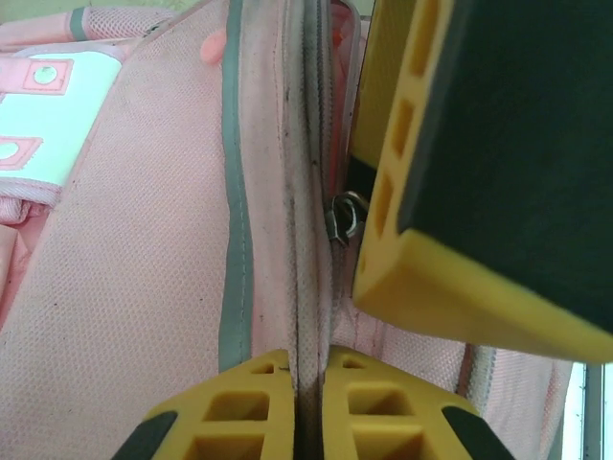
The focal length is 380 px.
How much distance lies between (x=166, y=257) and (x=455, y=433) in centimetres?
11.8

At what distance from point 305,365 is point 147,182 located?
0.12 m

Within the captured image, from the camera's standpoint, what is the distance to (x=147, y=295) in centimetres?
13.9

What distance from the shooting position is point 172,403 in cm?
6.6

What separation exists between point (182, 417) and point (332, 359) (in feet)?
0.11

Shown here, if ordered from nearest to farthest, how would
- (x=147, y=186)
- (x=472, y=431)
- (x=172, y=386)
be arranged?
(x=472, y=431) → (x=172, y=386) → (x=147, y=186)

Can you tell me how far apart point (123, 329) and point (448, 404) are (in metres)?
0.12

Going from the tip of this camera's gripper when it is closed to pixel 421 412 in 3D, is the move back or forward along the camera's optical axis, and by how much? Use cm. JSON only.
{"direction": "back", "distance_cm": 3.2}

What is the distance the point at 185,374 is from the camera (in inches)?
5.02

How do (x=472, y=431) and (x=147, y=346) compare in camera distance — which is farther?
(x=147, y=346)

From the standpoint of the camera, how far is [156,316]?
0.14 metres

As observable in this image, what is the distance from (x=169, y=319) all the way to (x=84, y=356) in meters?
0.03

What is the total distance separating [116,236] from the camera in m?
0.15

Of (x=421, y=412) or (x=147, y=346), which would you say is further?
(x=147, y=346)

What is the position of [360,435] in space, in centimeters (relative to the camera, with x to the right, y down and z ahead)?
(0.9, 3.2, 5.8)

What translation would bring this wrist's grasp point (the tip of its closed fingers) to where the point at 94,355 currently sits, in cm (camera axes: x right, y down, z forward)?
(-7.7, 1.0, 4.0)

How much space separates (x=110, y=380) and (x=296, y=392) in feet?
0.29

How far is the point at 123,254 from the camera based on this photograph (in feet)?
0.48

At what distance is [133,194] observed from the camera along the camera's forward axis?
0.16 metres

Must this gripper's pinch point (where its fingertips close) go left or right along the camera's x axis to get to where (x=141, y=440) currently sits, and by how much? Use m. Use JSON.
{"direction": "left", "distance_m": 0.026}

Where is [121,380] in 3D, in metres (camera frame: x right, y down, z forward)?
(-0.063, 0.052, 0.129)

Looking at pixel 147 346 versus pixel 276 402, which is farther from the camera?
pixel 147 346

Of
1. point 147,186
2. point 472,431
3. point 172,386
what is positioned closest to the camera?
point 472,431

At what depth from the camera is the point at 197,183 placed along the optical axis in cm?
15.7

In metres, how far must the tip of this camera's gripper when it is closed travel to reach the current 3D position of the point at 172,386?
0.06

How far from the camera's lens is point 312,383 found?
77mm

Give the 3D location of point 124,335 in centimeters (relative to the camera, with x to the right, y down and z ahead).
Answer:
(-6.4, 3.8, 13.4)
